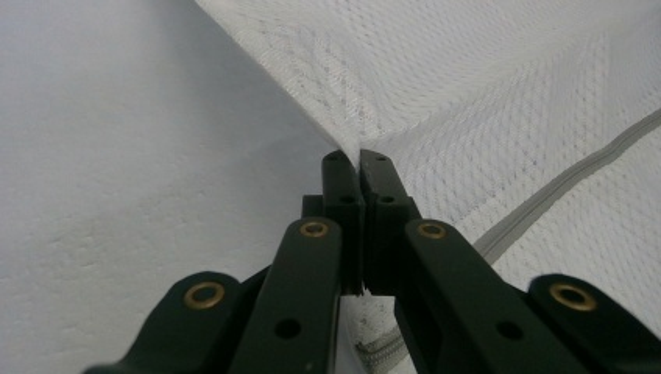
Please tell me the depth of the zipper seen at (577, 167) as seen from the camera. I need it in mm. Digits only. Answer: 194
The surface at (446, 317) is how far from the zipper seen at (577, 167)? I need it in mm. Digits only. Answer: 187
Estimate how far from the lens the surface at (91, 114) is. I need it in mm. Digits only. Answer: 120
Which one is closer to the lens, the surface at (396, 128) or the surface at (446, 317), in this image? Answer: surface at (446, 317)
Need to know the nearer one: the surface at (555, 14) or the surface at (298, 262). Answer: surface at (298, 262)
